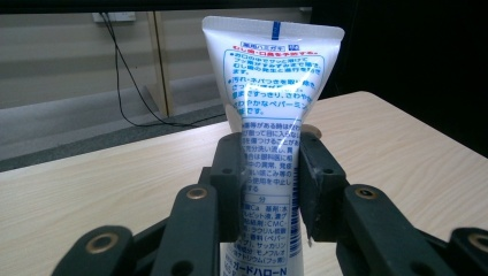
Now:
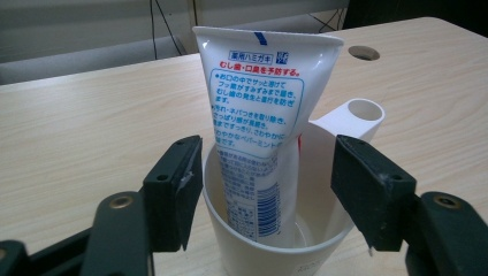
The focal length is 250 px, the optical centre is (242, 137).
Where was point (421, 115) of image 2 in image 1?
hidden
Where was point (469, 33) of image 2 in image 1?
[393, 109]
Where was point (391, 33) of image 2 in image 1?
[332, 110]
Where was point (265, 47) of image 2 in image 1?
moved
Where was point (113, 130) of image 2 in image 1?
[61, 238]
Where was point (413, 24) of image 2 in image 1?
[350, 99]
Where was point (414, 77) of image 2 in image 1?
[350, 158]
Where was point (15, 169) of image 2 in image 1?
out of view
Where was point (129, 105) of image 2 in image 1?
[81, 205]
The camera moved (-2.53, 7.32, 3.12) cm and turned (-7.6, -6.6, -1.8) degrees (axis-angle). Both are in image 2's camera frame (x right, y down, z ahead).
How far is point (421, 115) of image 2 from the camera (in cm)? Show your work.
Match in image 1: hidden, so can't triangulate
Depth by eye: about 29.7 cm
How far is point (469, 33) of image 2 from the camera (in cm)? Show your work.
Match in image 1: (393, 109)
Lens distortion: small
Corrected for the turn = (393, 109) rotated by (7.6, 6.6, 1.8) degrees = (441, 77)
Disparity in y = 77 - 33 = 44 px
Pixels from centre = 77 - 137 = -60 px
Depth = (focal length * move down - pixels from centre * move ahead) / disparity = (250 * 7.32 - (-60) * 3.12) / 44 = (1830 - (-187.2)) / 44 = 2017.2 / 44 = 45.8 cm
